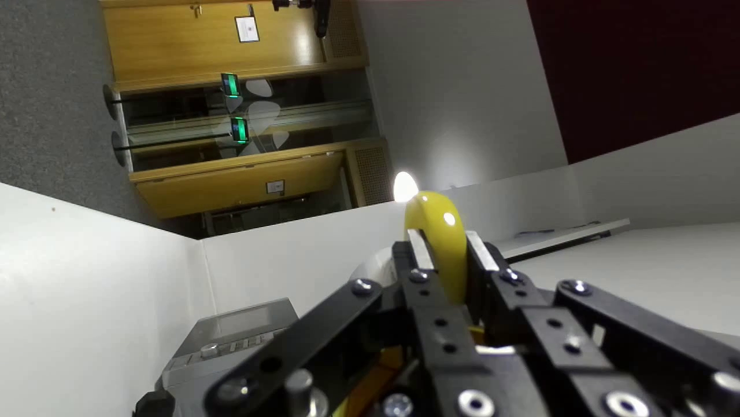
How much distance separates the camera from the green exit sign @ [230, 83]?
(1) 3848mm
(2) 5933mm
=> (1)
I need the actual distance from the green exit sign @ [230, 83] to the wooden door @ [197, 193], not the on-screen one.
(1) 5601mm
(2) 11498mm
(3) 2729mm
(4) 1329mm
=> (4)
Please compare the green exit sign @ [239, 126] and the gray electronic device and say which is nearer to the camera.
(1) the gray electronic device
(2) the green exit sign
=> (1)
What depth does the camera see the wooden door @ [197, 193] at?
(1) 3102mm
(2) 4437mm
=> (2)
